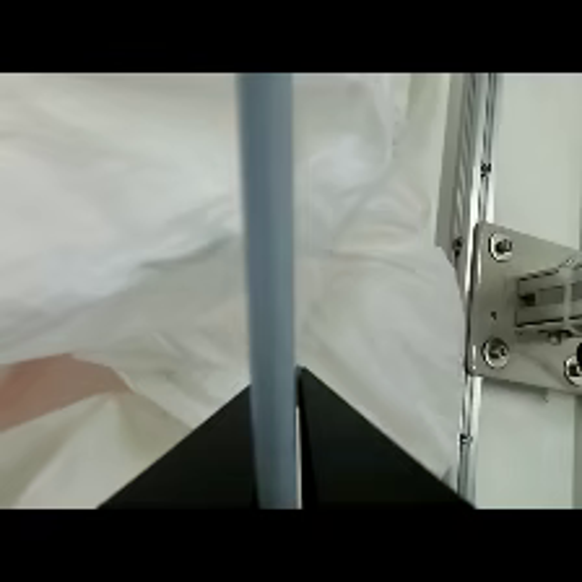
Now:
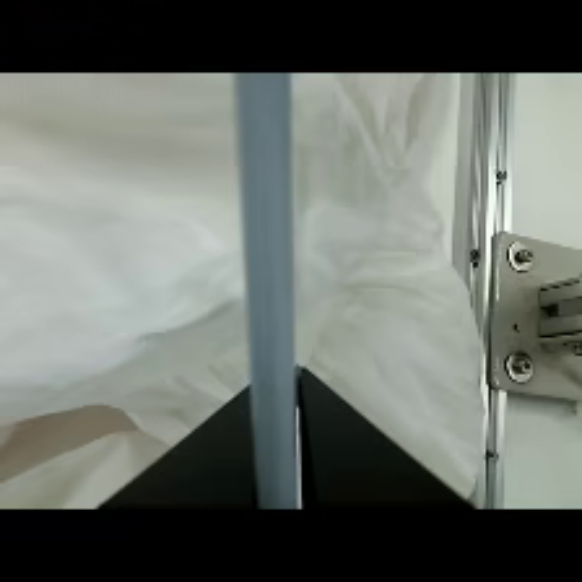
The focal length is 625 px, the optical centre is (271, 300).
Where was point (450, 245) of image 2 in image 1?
[434, 232]
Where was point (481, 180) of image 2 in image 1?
[467, 172]
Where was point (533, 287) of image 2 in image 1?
[513, 276]
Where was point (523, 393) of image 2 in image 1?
[498, 379]
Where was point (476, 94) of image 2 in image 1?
[465, 88]
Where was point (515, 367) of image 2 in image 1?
[492, 354]
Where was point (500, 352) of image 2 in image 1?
[477, 338]
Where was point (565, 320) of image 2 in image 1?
[541, 310]
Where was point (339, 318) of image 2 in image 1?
[329, 289]
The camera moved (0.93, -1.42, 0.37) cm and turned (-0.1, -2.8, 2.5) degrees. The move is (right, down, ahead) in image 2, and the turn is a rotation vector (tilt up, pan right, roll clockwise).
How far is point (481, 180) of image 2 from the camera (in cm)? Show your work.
Match in image 1: (467, 172)
Lens distortion: small
Without the rotation = (467, 172) rotated by (0.1, 2.8, -2.5) degrees = (495, 159)
Parallax in y = 159 - 180 = -21 px
Pixels from centre = 159 - 300 = -141 px
Depth = (focal length * move down - pixels from centre * move ahead) / parallax = (625 * (-1.42) - (-141) * 0.37) / (-21) = (-887.5 - (-52.17)) / (-21) = -835.33 / (-21) = 39.8 cm
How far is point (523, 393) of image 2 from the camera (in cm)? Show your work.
Match in image 1: (498, 379)
Lens distortion: small
Without the rotation = (498, 379) rotated by (0.1, 2.8, -2.5) degrees = (536, 369)
Parallax in y = 369 - 393 = -24 px
Pixels from centre = 369 - 300 = 69 px
Depth = (focal length * move down - pixels from centre * move ahead) / parallax = (625 * (-1.42) - 69 * 0.37) / (-24) = (-887.5 - 25.53) / (-24) = -913.03 / (-24) = 38.0 cm
